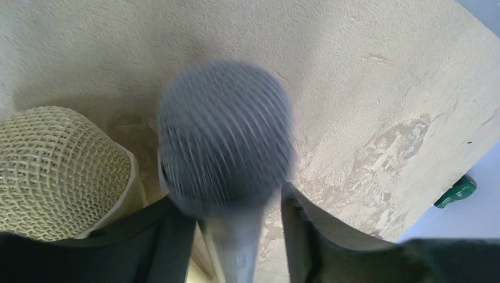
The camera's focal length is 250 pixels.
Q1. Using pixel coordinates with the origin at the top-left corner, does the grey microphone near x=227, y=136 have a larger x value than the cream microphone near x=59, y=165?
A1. Yes.

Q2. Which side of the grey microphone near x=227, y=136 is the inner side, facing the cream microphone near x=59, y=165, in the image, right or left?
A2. Left.

